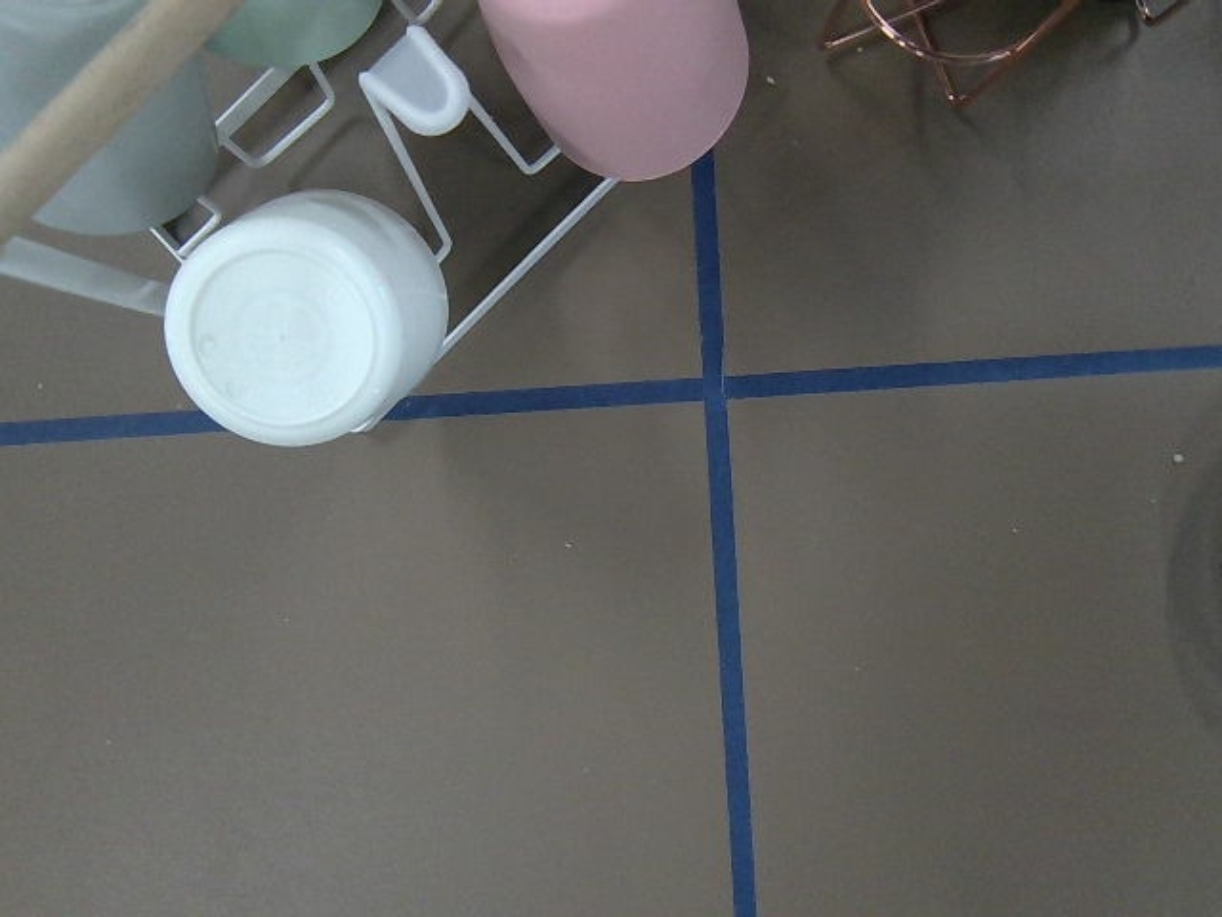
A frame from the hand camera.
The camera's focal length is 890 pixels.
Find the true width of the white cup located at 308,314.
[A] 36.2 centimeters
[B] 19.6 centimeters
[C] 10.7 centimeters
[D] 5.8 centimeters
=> [D]
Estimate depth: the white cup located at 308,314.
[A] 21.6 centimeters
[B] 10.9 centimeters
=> [A]
